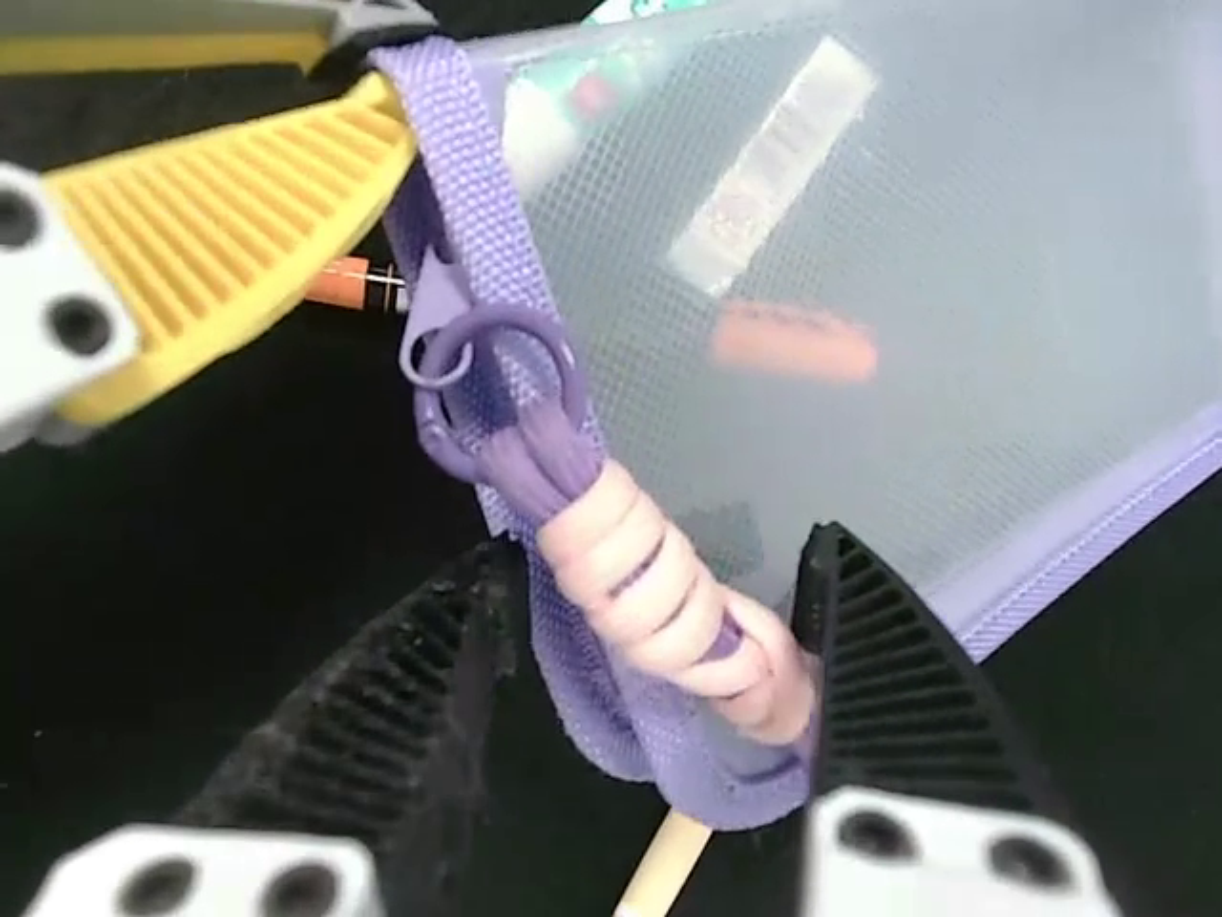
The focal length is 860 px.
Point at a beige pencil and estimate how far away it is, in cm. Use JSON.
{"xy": [673, 854], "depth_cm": 21.2}
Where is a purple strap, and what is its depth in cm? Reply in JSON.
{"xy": [455, 209], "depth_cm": 12.5}
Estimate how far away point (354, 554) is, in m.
0.20
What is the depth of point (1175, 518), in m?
0.23
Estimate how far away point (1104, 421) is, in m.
0.23
